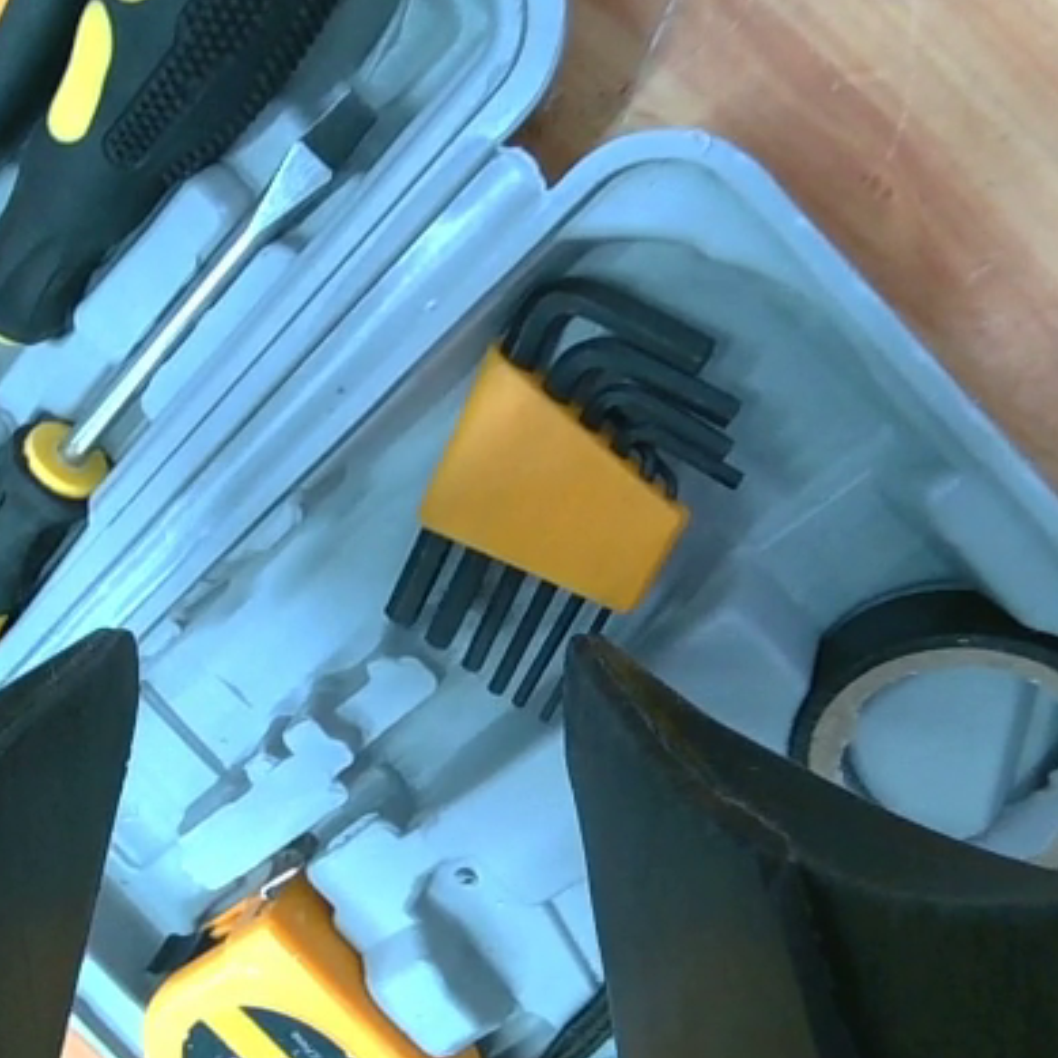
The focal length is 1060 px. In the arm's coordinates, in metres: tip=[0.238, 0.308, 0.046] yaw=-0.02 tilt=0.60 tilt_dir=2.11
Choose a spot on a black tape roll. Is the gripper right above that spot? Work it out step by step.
Black tape roll: at (898, 637)
Spot straight below the gripper: (390, 606)
Offset right in the picture ≈ 0.071 m
Offset up in the picture ≈ 0.009 m, ignoring height (the point only appears below the landing spot because of the viewpoint)
Picture right, in the arm's axes = (cos(yaw), sin(yaw)) = (cos(-0.02), sin(-0.02)) = (1.000, -0.020)
Picture up, in the arm's axes = (-sin(yaw), cos(yaw)) = (0.020, 1.000)
Move = offset right · picture right + offset up · picture up = 0.071 · (1.000, -0.020) + 0.009 · (0.020, 1.000) = (0.071, 0.008) m
Target = tip + move = (0.238, 0.308) + (0.071, 0.008) = (0.309, 0.316) m
Distance to move = √(0.071² + 0.008²) = 0.071 m
Lined up (within 0.02 m)? 0.071 ≥ 0.02, so no
